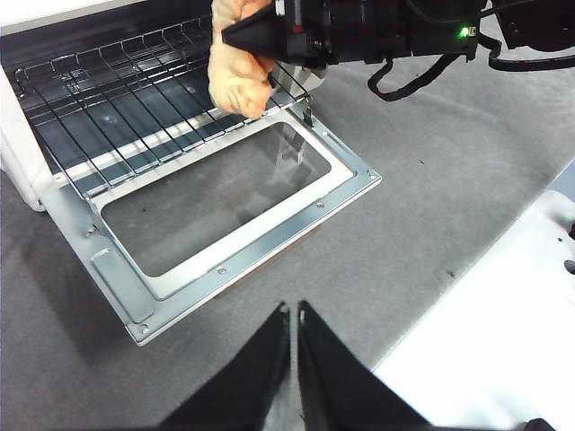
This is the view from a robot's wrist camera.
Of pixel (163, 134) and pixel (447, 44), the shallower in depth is pixel (447, 44).
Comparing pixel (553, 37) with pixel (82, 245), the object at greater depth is pixel (82, 245).
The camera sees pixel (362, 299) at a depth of 16 inches.
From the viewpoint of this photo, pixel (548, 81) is 28 inches away.
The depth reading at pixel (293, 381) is 14 inches.
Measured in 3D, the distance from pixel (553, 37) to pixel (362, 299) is 10 inches.
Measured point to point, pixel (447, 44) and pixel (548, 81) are 22 inches apart.
